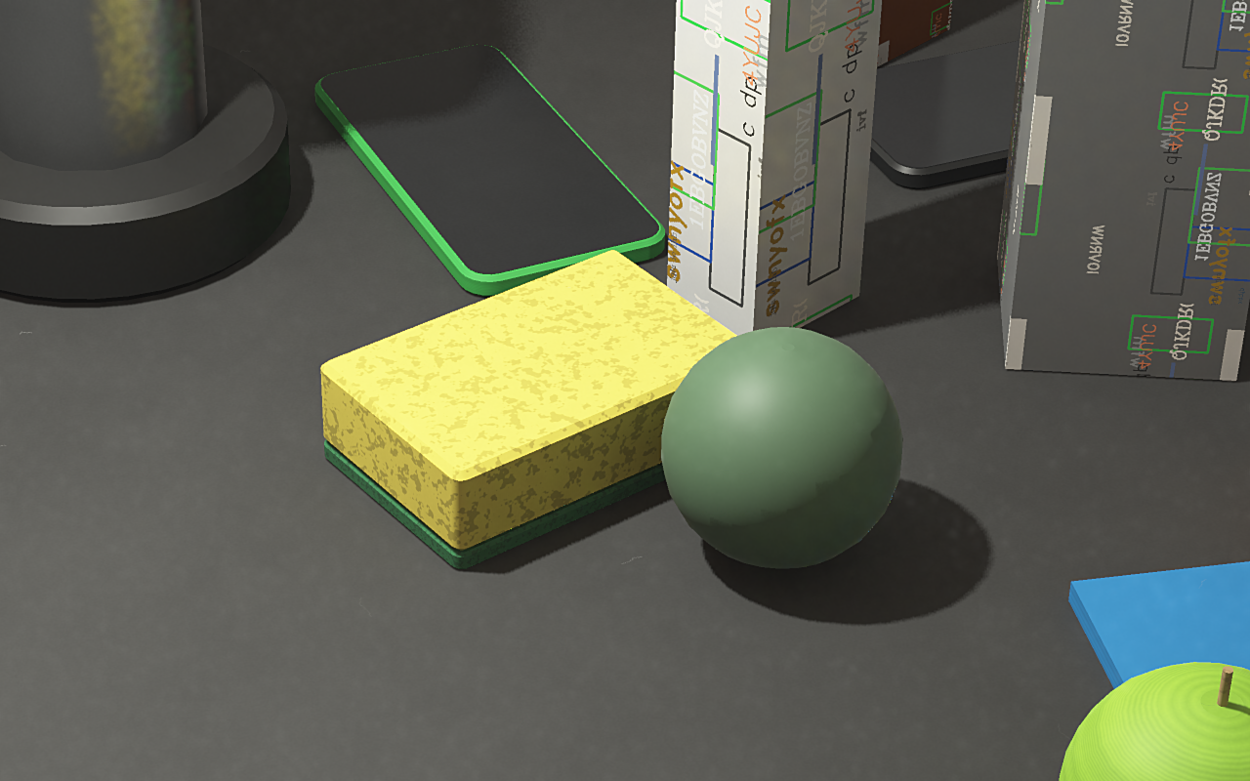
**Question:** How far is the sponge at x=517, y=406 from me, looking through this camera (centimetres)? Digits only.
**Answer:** 85.0

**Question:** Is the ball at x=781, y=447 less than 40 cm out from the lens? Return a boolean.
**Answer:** false

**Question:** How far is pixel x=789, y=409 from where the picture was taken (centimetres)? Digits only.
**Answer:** 80.4

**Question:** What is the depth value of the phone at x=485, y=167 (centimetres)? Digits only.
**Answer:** 100.9

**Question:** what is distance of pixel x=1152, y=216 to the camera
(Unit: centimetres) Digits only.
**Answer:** 89.5

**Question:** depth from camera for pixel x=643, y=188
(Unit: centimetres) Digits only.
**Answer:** 101.5

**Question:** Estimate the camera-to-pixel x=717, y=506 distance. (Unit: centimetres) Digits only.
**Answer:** 81.3

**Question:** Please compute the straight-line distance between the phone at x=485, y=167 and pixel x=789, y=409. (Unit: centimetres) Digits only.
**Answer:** 23.7

